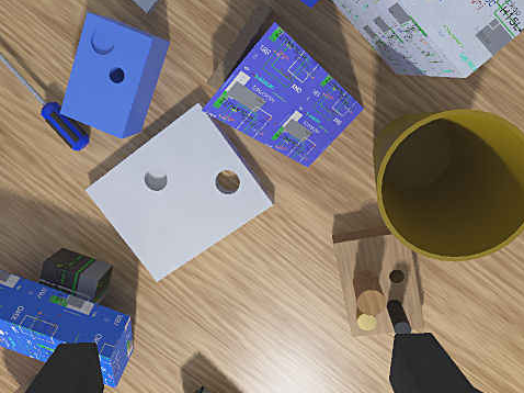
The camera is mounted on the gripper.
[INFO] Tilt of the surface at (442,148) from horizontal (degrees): 0
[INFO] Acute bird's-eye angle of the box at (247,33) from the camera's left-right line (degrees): 55
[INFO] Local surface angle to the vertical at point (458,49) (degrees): 90
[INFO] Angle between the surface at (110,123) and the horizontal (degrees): 0
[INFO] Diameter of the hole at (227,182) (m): 0.02
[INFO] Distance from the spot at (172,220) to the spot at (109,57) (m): 0.15
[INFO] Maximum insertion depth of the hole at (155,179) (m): 0.01
